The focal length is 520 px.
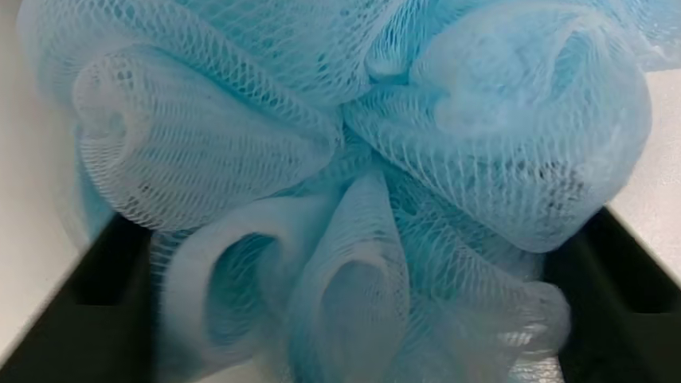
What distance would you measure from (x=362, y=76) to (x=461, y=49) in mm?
16

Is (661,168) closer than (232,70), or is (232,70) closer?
(232,70)

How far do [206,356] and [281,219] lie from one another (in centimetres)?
2.8

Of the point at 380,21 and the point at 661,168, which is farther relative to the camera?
the point at 661,168

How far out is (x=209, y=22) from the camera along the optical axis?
0.082 meters

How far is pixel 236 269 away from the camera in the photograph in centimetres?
9.0

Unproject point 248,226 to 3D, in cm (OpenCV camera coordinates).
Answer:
(-1.5, 0.6, 8.4)

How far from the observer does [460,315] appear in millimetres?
95

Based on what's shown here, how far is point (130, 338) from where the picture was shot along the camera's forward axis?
75 millimetres

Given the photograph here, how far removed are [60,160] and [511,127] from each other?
15.0 cm

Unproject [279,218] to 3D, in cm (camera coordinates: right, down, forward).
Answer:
(-1.0, 0.4, 8.7)

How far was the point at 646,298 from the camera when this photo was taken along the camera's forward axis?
90 mm

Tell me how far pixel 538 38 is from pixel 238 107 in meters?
0.048

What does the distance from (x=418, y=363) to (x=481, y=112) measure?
0.047 meters

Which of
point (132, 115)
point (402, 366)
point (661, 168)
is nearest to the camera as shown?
point (132, 115)

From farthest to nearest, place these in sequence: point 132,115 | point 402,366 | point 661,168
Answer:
1. point 661,168
2. point 402,366
3. point 132,115

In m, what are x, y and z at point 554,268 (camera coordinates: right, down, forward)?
(0.039, 0.014, 0.099)

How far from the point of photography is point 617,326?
81mm

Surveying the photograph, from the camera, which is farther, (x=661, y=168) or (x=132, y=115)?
(x=661, y=168)

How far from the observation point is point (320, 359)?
0.292 feet

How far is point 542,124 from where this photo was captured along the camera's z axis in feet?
0.271

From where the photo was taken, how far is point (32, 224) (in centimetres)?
17.3

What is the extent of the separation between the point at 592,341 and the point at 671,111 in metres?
0.134
